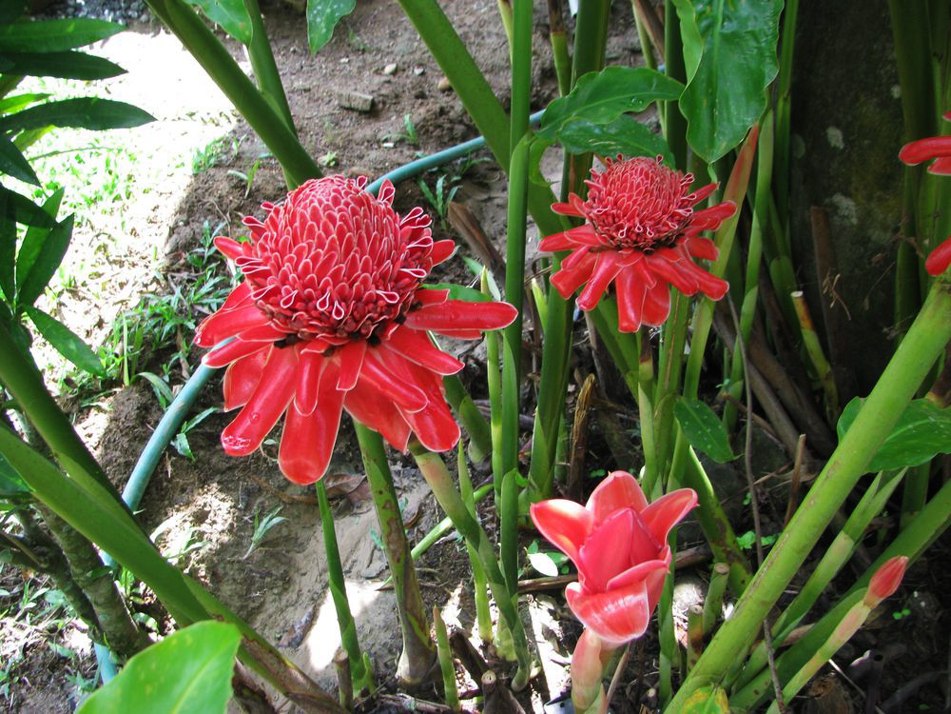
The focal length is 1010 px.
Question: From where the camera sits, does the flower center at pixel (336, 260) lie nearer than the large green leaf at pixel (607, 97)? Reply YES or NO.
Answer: YES

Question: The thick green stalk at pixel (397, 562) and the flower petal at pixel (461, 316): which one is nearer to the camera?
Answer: flower petal

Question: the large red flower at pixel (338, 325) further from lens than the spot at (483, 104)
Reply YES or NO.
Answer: NO

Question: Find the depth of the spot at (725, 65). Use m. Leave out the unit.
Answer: 0.518

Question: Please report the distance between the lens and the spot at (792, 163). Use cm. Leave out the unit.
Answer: 91.8

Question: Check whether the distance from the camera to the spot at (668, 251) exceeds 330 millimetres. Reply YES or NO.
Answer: YES

